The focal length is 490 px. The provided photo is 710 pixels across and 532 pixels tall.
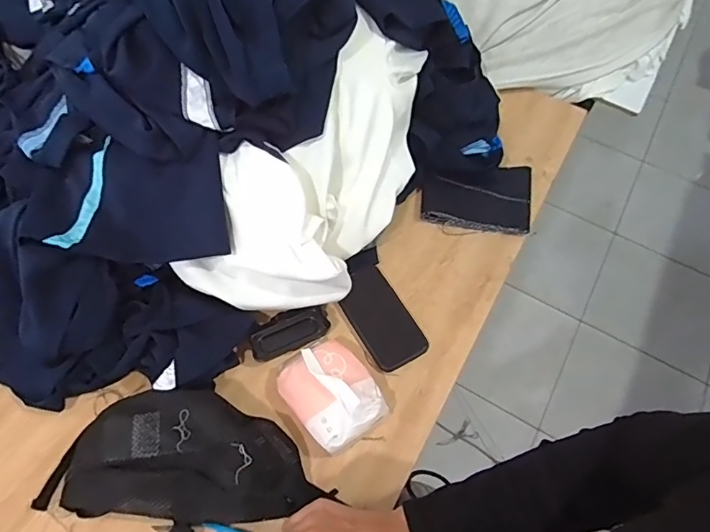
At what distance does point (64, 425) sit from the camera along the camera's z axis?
0.601 metres

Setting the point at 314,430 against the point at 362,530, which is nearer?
the point at 362,530

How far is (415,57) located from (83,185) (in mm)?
505

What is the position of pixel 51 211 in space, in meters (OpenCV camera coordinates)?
(-0.352, -0.064, 0.562)

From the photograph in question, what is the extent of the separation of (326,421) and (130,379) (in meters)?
0.269

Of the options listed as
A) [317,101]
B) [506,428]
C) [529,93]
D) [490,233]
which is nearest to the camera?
[317,101]

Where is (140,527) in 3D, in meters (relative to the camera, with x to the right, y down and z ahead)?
(-0.245, 0.299, 0.543)

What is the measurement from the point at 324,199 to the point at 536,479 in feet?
1.315

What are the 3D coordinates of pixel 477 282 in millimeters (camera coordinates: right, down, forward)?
(181, 25, 737)

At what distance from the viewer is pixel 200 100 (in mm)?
581

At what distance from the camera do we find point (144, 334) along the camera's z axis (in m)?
0.598

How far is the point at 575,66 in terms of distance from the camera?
3.124 ft

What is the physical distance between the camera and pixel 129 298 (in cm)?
59.6

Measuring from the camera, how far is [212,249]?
1.953 feet

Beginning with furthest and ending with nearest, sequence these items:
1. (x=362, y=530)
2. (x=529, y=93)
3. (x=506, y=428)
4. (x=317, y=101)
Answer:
1. (x=506, y=428)
2. (x=529, y=93)
3. (x=317, y=101)
4. (x=362, y=530)

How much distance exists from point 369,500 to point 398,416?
0.353 ft

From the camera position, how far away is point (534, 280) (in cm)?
165.6

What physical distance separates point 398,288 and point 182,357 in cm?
31.6

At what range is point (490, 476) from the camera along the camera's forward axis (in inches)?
17.70

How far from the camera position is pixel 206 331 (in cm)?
62.3

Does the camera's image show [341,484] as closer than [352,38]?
Yes

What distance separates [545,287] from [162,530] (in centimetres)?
141.6

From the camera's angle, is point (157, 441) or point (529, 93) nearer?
point (157, 441)
